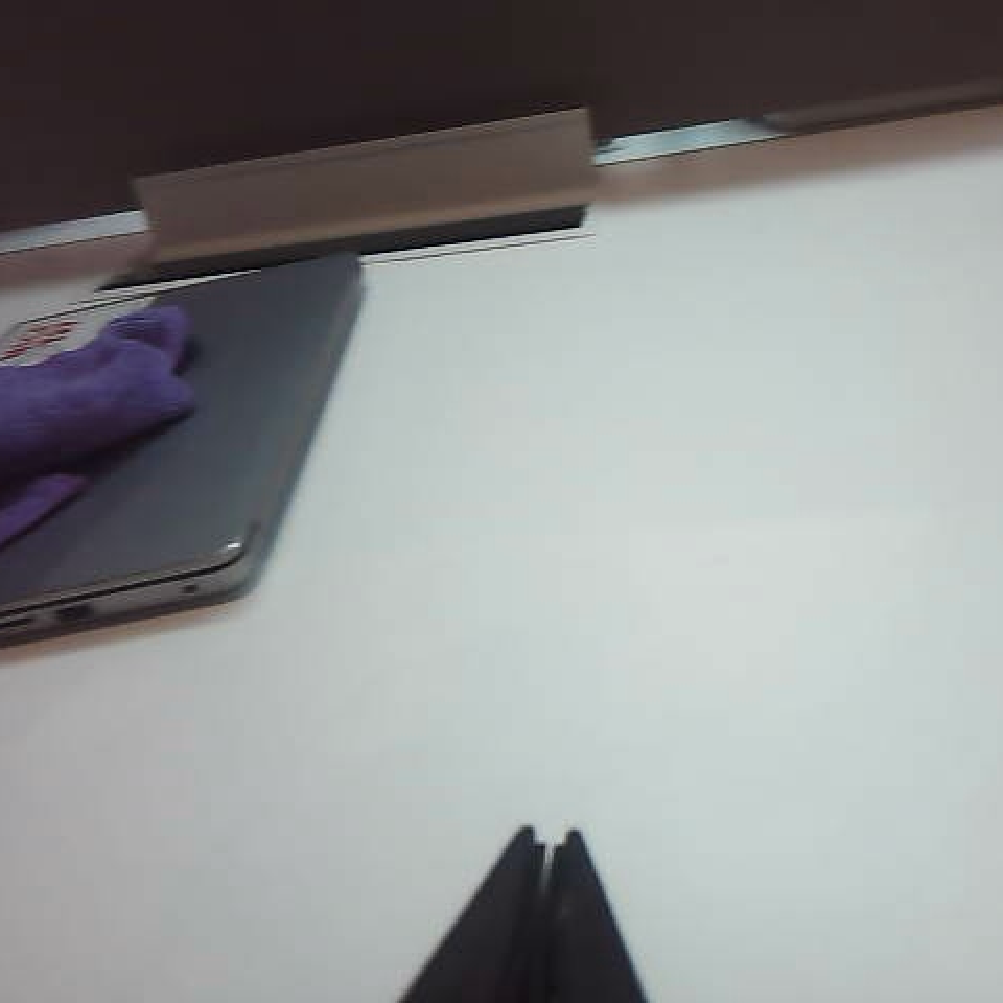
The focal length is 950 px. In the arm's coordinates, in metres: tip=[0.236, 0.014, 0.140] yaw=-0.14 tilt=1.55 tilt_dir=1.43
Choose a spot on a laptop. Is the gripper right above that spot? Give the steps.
Laptop: at (189, 481)
Spot straight below the gripper: below the image
Offset right in the image ≈ -0.204 m
Offset up in the image ≈ 0.276 m
Image right, in the arm's axes = (cos(yaw), sin(yaw)) = (cos(-0.14), sin(-0.14)) = (0.990, -0.140)
Image up, in the arm's axes = (-sin(yaw), cos(yaw)) = (0.140, 0.990)
Move = offset right · image right + offset up · image up = -0.204 · (0.990, -0.140) + 0.276 · (0.140, 0.990) = (-0.163, 0.302) m
Goal = tip + move = (0.236, 0.014) + (-0.163, 0.302) = (0.073, 0.316) m
Length of the move = √((-0.163)² + 0.302²) = 0.343 m
Lined up (within 0.02 m)? 0.343 ≥ 0.02, so no
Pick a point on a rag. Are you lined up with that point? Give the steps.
Rag: at (57, 416)
Spot straight below the gripper: below the image
Offset right in the image ≈ -0.262 m
Offset up in the image ≈ 0.300 m
Image right, in the arm's axes = (cos(yaw), sin(yaw)) = (cos(-0.14), sin(-0.14)) = (0.990, -0.140)
Image up, in the arm's axes = (-sin(yaw), cos(yaw)) = (0.140, 0.990)
Move = offset right · image right + offset up · image up = -0.262 · (0.990, -0.140) + 0.300 · (0.140, 0.990) = (-0.217, 0.334) m
Goal = tip + move = (0.236, 0.014) + (-0.217, 0.334) = (0.019, 0.348) m
Length of the move = √((-0.217)² + 0.334²) = 0.398 m
Lined up (within 0.02 m)? 0.398 ≥ 0.02, so no
